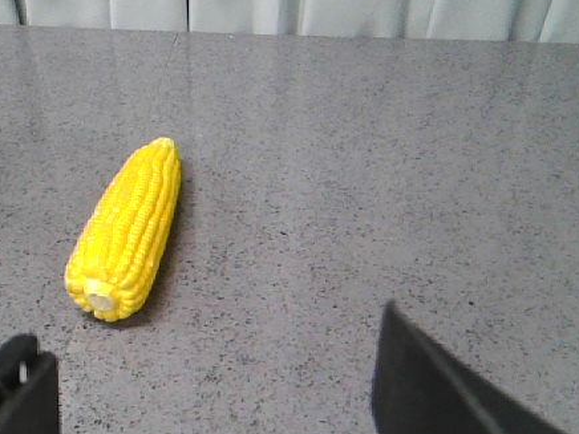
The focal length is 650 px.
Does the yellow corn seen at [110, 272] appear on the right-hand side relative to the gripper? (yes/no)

No.

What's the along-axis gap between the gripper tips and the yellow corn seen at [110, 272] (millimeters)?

About 229 mm.

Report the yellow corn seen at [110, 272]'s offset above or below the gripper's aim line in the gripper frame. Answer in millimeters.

Down: 97 mm.

